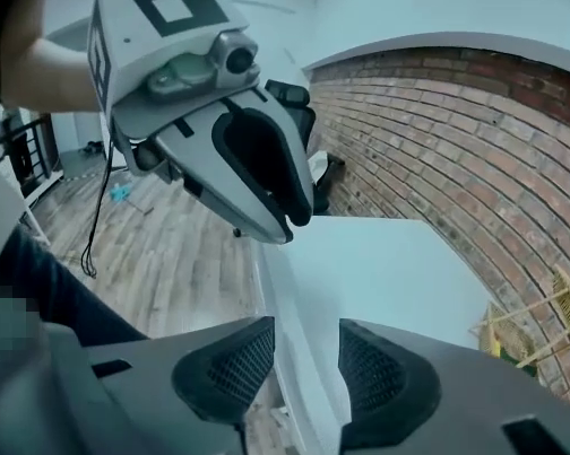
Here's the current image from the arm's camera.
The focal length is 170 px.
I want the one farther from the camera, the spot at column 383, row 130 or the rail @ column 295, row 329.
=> The more distant is the spot at column 383, row 130.
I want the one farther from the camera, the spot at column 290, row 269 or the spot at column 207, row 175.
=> The more distant is the spot at column 290, row 269.
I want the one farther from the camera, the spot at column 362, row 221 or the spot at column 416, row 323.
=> The more distant is the spot at column 362, row 221.
